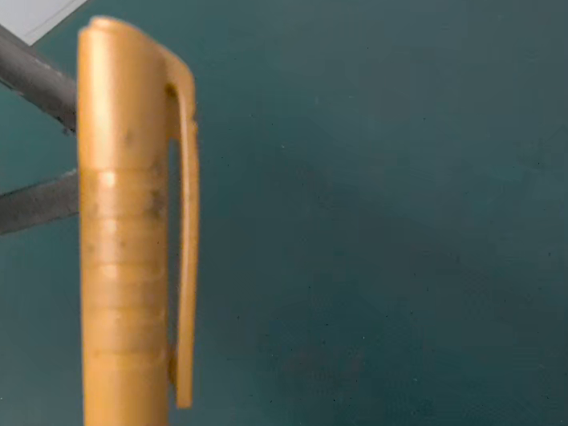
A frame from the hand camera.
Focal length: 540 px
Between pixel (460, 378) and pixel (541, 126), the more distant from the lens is pixel (541, 126).
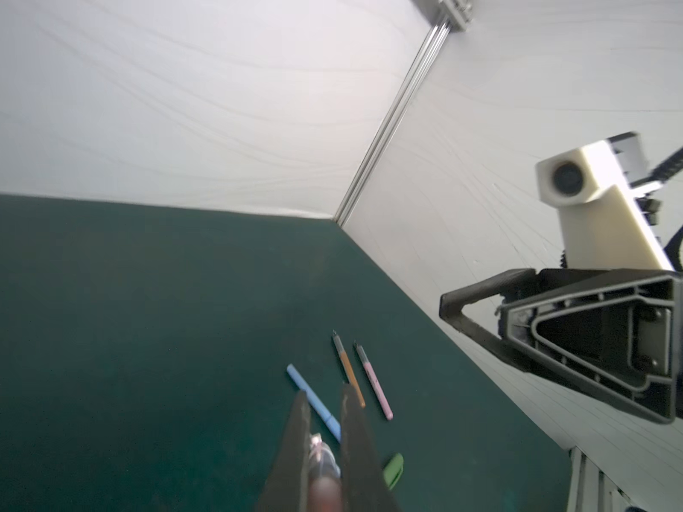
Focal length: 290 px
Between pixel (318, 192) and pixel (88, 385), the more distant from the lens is pixel (318, 192).
